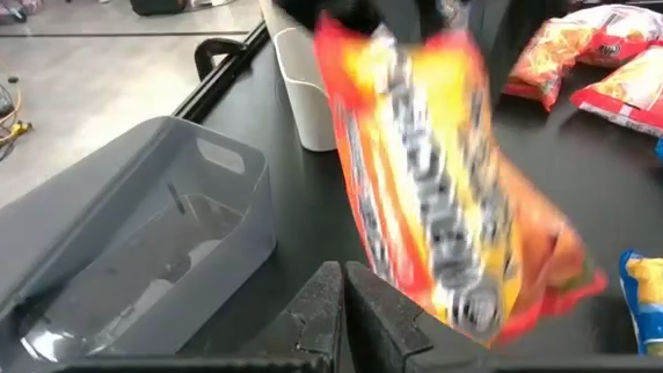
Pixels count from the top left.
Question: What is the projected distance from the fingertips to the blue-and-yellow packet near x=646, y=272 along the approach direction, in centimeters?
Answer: About 9.6 cm.

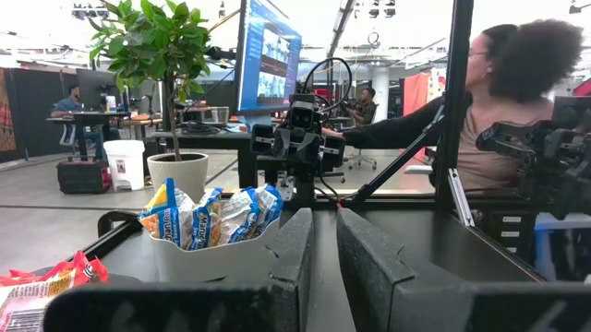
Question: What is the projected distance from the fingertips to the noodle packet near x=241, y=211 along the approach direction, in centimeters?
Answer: About 33.2 cm.

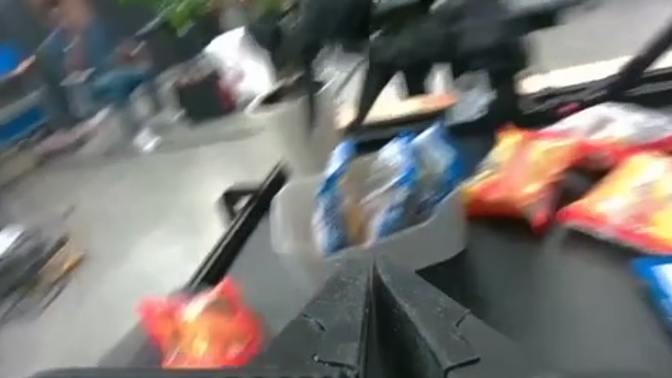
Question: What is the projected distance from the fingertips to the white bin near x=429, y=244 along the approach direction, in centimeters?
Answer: About 32.1 cm.

